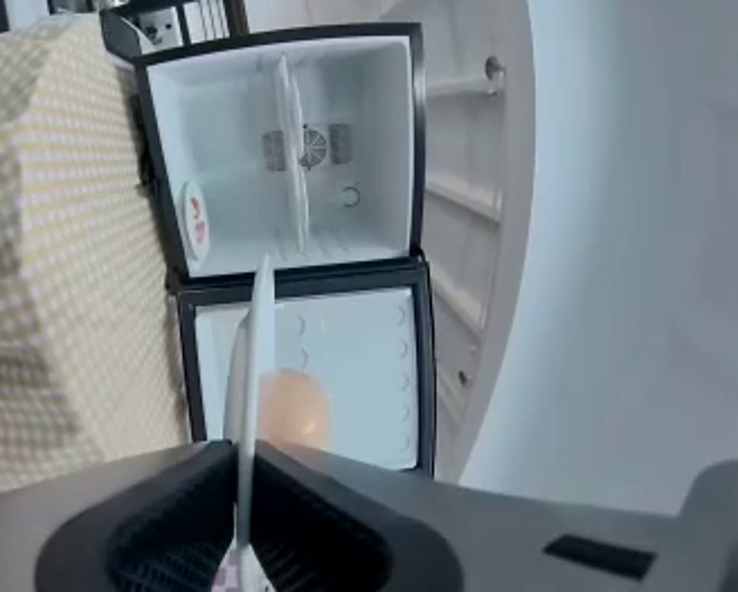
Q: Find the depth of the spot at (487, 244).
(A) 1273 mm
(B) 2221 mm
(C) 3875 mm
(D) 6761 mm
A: (C) 3875 mm
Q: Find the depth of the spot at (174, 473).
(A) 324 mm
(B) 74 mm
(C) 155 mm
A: (B) 74 mm
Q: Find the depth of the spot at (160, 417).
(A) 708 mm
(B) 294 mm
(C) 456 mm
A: (C) 456 mm
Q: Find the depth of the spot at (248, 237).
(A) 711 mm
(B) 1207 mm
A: (A) 711 mm
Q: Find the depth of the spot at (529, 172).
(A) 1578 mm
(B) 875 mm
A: (A) 1578 mm
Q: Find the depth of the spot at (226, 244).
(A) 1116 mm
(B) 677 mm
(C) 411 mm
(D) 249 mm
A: (B) 677 mm
